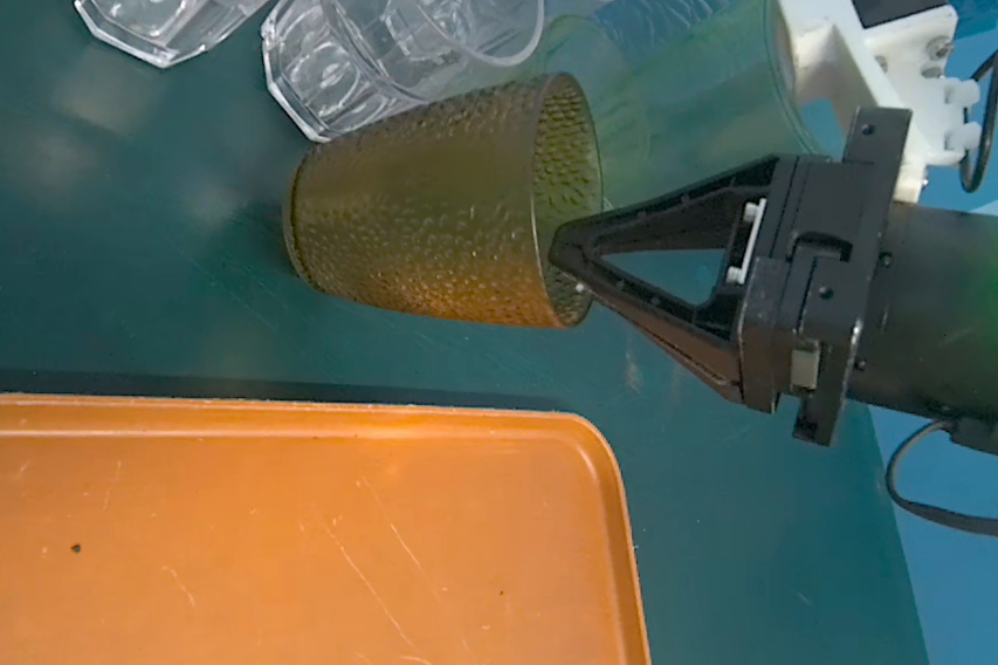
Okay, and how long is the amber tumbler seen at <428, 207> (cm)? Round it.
Based on the photo, the length of the amber tumbler seen at <428, 207> is estimated at 11 centimeters.
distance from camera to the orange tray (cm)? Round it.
From the lens, the orange tray is about 26 centimeters away.
